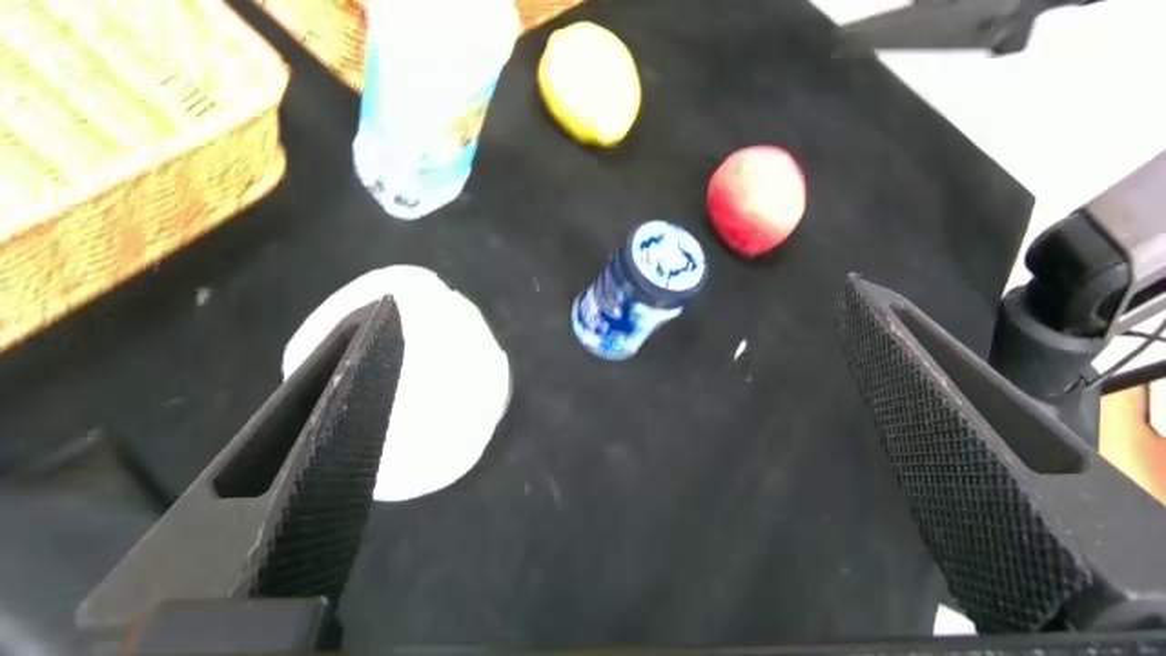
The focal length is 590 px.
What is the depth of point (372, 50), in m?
0.269
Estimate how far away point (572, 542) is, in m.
0.296
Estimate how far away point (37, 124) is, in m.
0.280
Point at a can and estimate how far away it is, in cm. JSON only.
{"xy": [653, 276], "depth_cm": 29.3}
